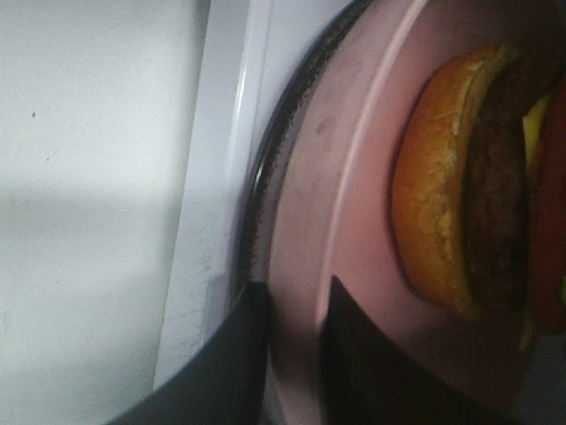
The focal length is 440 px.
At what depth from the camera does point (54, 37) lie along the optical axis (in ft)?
0.467

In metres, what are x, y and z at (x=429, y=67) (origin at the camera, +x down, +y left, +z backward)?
(-0.048, -0.055, -0.168)

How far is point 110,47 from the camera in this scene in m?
0.153

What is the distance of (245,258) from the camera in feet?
0.456

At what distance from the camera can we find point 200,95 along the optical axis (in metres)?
0.155

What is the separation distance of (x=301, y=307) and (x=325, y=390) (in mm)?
18

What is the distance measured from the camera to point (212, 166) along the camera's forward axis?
14.5 centimetres

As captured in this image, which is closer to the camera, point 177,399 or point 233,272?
point 177,399

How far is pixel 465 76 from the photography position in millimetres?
156

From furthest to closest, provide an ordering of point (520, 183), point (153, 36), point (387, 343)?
1. point (153, 36)
2. point (520, 183)
3. point (387, 343)

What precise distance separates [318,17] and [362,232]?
7.7 cm

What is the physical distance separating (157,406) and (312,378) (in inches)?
1.81

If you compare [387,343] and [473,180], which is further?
[473,180]

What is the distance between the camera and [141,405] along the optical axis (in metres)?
0.062

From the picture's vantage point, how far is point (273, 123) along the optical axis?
142mm

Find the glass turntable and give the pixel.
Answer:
[261, 187]

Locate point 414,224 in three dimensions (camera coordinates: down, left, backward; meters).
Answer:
(0.010, -0.048, -0.160)

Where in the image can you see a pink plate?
(353, 168)

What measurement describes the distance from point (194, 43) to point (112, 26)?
31 mm
